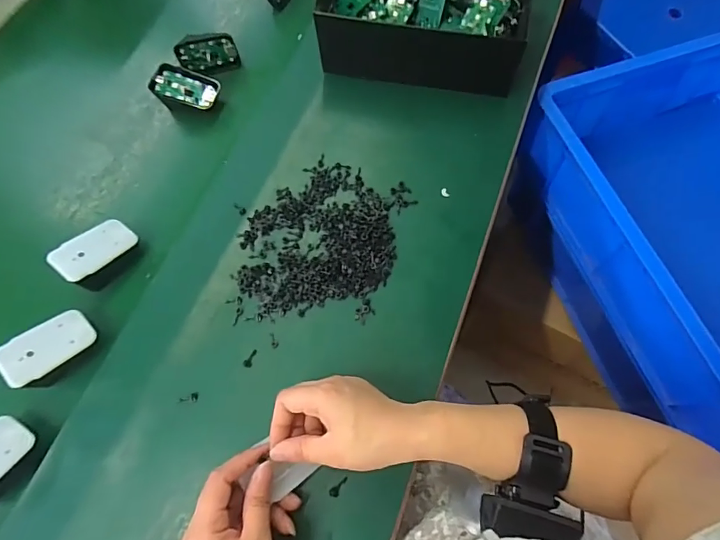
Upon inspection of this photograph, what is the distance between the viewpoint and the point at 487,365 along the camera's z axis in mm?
940

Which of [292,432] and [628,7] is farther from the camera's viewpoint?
[628,7]

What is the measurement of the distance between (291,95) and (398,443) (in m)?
0.405

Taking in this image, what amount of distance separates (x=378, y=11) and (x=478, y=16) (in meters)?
0.118

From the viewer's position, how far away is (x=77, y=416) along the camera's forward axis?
42.1 centimetres

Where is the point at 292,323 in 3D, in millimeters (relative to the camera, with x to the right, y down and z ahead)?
(-63, 50, 440)

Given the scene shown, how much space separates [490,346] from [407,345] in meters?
0.550

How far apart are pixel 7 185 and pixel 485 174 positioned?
1.959ft

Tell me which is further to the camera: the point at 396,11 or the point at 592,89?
the point at 592,89

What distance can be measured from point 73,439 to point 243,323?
0.166m

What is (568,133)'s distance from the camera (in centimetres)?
52.6

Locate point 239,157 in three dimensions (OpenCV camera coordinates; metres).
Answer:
(-0.135, -0.130, 0.515)

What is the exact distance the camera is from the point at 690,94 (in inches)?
25.53

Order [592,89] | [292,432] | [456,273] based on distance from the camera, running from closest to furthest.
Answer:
[292,432]
[456,273]
[592,89]

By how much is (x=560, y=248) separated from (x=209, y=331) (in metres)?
0.511

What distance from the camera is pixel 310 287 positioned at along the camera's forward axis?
447mm

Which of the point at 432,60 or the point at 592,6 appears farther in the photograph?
the point at 592,6

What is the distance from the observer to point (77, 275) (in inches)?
16.95

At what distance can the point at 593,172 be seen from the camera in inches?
19.91

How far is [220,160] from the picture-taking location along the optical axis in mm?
512

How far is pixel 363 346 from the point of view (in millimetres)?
431

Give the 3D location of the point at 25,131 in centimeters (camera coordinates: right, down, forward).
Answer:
(-42.8, -18.1, 60.2)

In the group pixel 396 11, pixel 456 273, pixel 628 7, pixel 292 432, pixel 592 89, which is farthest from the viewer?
pixel 628 7
